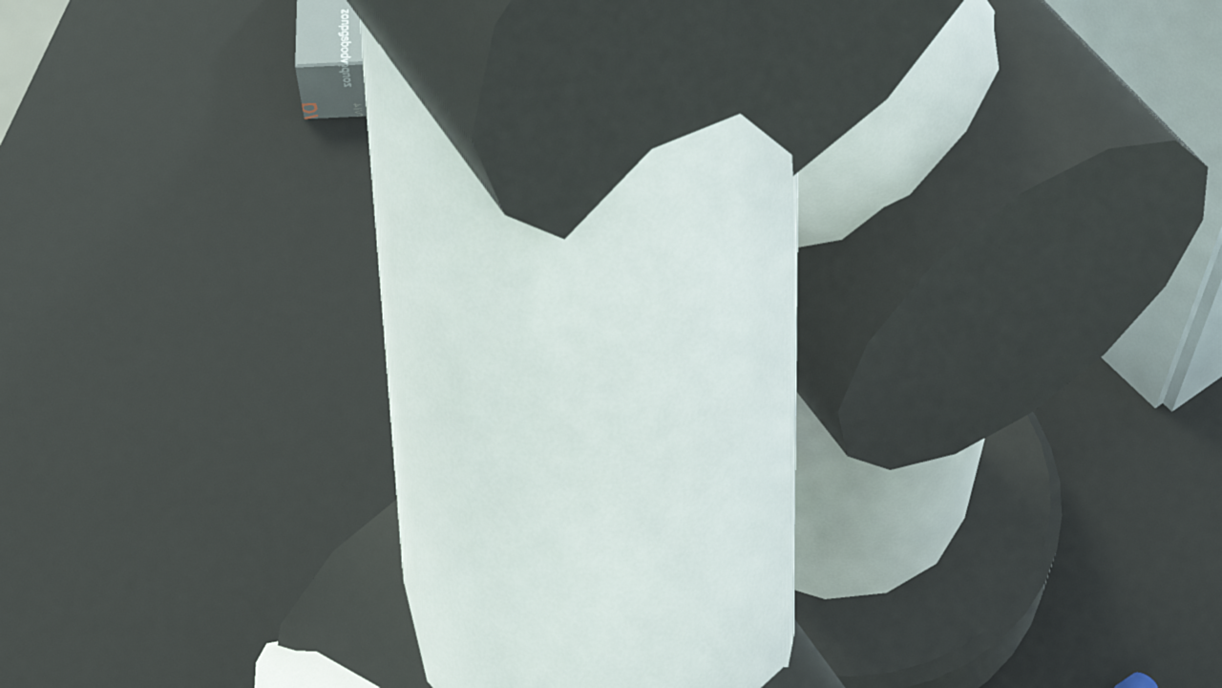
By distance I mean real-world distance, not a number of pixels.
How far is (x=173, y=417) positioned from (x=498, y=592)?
1.086 feet

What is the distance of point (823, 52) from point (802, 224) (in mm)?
96

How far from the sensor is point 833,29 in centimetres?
39.2

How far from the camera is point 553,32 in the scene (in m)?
0.35

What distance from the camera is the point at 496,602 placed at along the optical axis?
0.43 meters

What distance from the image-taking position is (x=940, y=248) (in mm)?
480

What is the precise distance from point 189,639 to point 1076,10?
1.089 feet

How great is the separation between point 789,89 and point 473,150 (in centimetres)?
6.5

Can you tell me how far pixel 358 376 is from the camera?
74.7 centimetres

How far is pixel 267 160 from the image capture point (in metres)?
0.80

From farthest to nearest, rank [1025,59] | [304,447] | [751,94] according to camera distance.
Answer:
[304,447], [1025,59], [751,94]

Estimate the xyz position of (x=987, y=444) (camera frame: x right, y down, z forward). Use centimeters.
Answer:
(11.7, 3.1, 68.9)

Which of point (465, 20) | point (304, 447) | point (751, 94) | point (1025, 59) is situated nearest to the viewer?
point (465, 20)

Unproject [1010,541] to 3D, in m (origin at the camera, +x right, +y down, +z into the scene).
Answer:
(0.120, 0.059, 0.670)

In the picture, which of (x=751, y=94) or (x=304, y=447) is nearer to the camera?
(x=751, y=94)

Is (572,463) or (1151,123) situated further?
(1151,123)

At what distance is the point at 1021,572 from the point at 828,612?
2.35 inches

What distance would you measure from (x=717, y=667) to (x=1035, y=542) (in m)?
0.25

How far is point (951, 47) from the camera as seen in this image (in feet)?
1.55

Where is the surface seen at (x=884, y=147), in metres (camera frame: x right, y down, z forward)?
(0.058, -0.041, 0.467)

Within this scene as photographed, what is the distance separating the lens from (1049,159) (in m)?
0.48

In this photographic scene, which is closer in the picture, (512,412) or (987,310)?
(512,412)

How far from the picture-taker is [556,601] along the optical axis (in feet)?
1.40
